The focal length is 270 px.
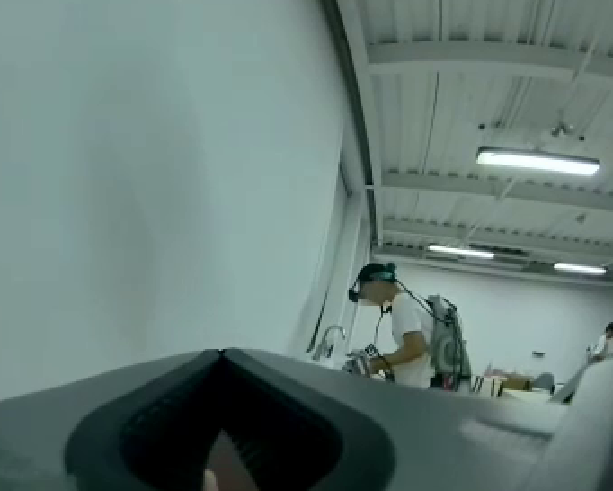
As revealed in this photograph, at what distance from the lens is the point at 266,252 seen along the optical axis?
3.119 ft

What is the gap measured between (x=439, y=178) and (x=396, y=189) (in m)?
0.528

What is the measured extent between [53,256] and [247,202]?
21.53 inches

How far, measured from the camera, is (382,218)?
4423 millimetres

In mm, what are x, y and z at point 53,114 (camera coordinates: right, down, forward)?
(-324, -174, 230)

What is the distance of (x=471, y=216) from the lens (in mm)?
4135

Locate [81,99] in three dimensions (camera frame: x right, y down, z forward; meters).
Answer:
(-0.308, -0.209, 0.264)

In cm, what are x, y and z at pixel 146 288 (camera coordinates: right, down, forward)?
(-29.2, 8.9, 45.0)

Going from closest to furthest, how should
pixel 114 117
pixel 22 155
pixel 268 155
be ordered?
pixel 22 155 → pixel 114 117 → pixel 268 155

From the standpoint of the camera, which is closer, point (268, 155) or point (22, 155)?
point (22, 155)

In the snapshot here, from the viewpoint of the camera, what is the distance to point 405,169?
129.15 inches

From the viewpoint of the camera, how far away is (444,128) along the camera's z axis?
95.78 inches

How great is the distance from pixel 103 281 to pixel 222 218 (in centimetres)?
34.5

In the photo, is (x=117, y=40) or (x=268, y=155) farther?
(x=268, y=155)

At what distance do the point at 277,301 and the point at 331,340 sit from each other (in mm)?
878

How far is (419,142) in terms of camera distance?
2721 mm

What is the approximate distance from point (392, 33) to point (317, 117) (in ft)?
3.105

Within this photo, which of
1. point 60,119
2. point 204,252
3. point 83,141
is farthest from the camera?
point 204,252

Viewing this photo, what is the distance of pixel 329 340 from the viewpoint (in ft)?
6.049

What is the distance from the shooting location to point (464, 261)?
5202 millimetres

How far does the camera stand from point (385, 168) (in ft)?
10.902

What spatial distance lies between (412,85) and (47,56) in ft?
7.843

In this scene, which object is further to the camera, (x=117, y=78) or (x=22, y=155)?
(x=117, y=78)
